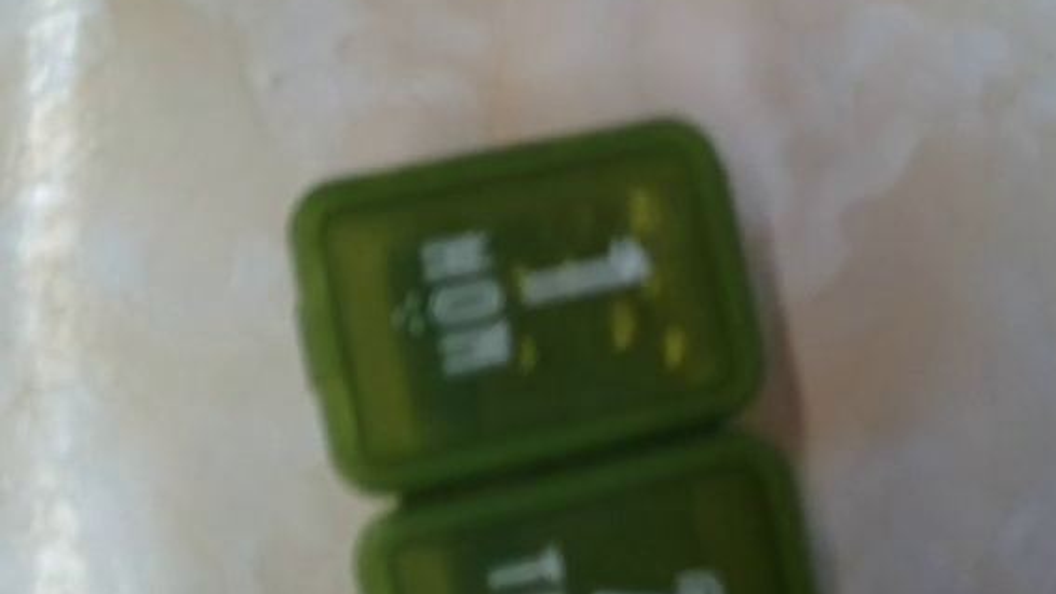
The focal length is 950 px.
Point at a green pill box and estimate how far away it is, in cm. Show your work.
Pixel: (528, 306)
Edges: (308, 349), (741, 264)
Apparent size = sqrt((741 - 308)^2 + (349 - 264)^2) = 441 px
Actual size: about 4.0 cm
Depth = focal length * actual size / apparent size = 950 * 4.0 / 441 = 8.6 cm
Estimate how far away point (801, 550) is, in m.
0.085
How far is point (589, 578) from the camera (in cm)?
8.0
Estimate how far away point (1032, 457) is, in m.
0.114
